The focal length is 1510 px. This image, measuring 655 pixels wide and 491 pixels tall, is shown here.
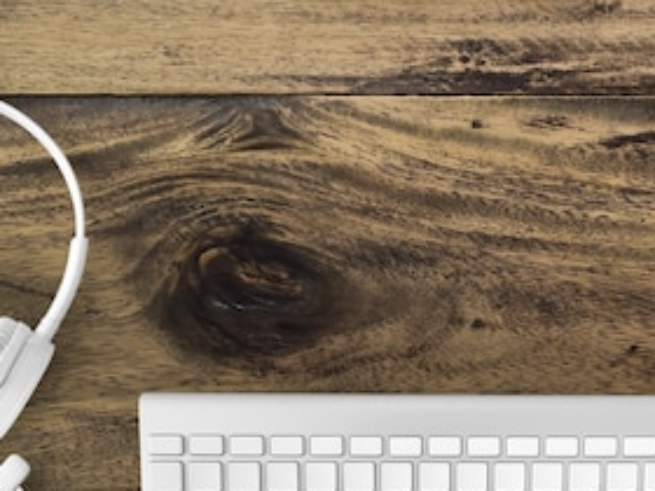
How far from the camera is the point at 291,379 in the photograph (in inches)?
39.7

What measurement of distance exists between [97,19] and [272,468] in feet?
1.04

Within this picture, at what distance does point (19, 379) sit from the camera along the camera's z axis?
37.9 inches

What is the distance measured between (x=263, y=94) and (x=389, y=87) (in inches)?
3.3

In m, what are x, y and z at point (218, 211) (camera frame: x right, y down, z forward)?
(-0.07, -0.02, 1.01)

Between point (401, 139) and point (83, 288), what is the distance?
233 millimetres

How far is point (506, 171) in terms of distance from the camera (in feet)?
3.29

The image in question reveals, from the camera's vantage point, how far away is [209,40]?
39.6 inches

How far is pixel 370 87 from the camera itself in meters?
1.00

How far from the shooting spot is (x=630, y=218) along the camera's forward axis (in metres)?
1.00

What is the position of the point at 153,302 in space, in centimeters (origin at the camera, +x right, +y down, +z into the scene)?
(-12, 4, 101)

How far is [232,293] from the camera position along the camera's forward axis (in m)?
1.01

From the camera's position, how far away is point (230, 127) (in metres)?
1.01

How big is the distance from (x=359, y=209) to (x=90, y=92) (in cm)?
19

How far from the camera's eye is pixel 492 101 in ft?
3.29

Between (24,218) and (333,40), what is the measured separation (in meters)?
0.24

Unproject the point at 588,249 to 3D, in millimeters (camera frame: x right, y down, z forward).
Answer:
(175, 2, 1001)

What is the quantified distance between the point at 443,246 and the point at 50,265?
26 centimetres
